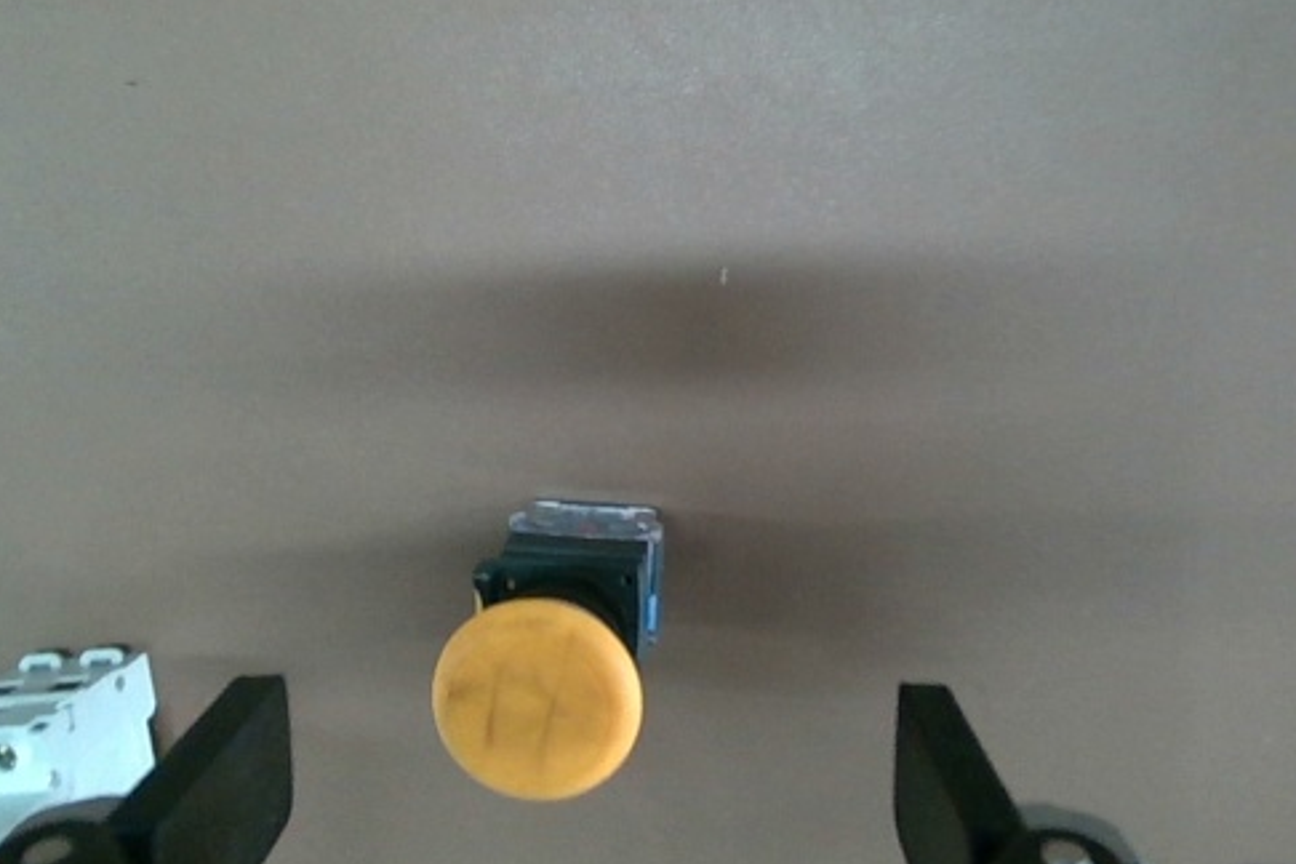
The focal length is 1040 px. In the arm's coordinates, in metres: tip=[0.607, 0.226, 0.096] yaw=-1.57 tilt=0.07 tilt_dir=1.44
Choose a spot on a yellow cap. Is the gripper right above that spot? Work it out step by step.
Yellow cap: pixel (537, 684)
Spot straight below the gripper: (621, 641)
Error right in the picture ≈ -0.015 m
Error up in the picture ≈ -0.007 m
Picture right, in the arm's axes = (cos(yaw), sin(yaw)) = (cos(-1.57), sin(-1.57)) = (0.001, -1.000)
Picture up, in the arm's axes = (-sin(yaw), cos(yaw)) = (1.000, 0.001)
Move = error right * picture right + error up * picture up = -0.015 * (0.001, -1.000) + (-0.007) * (1.000, 0.001) = (-0.007, 0.015) m
New position = tip + move = (0.607, 0.226) + (-0.007, 0.015) = (0.600, 0.241) m
Distance to move = sqrt((-0.007)^2 + 0.015^2) = 0.017 m
Lined up (within 0.02 m)? 0.017 < 0.02, so yes
